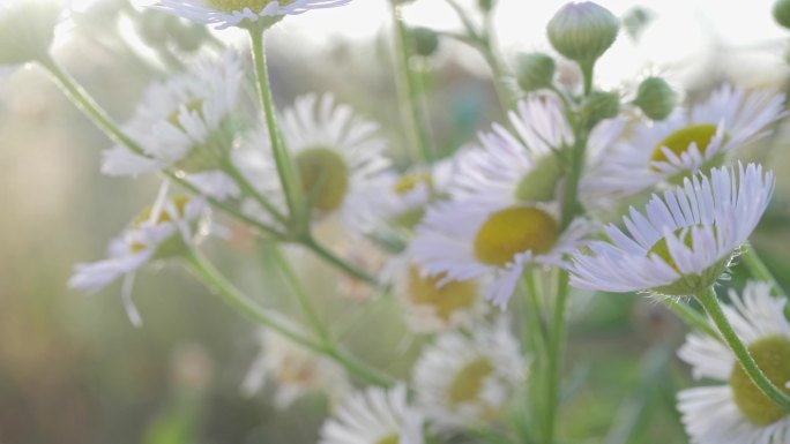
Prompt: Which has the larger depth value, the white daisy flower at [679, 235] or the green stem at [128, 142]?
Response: green stem

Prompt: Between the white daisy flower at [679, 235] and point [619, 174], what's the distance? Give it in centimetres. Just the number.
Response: 3.3

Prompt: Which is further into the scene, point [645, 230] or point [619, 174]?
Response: point [619, 174]

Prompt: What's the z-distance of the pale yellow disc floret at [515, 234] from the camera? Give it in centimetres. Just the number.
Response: 16.8

